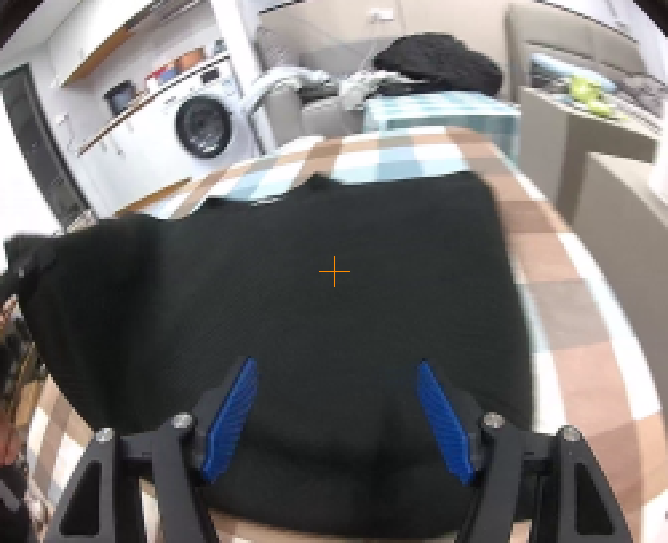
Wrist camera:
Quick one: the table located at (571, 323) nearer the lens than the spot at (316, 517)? no
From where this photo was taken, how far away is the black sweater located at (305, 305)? 21.0 centimeters
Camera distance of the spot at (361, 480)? 11.6 centimeters
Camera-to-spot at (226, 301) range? 22.7 centimeters
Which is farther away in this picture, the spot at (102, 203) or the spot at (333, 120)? the spot at (102, 203)
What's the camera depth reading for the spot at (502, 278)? 18.3 centimeters
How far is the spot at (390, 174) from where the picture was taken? 36.5 centimeters
